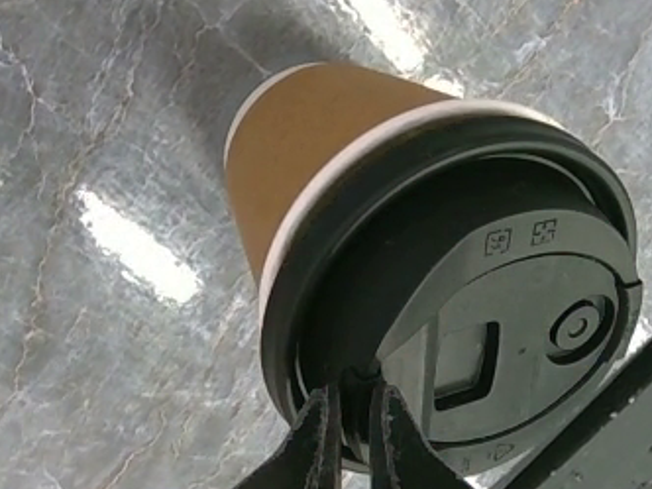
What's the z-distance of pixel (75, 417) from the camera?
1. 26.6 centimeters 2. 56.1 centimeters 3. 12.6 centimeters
1.
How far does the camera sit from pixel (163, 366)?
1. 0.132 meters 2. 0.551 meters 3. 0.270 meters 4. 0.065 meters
3.
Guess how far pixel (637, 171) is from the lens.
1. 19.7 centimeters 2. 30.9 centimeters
2.
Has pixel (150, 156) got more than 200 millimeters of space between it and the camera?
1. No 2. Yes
2.
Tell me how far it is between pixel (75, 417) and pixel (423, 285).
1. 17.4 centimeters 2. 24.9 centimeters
1.
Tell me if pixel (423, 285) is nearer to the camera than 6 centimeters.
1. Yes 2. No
2.
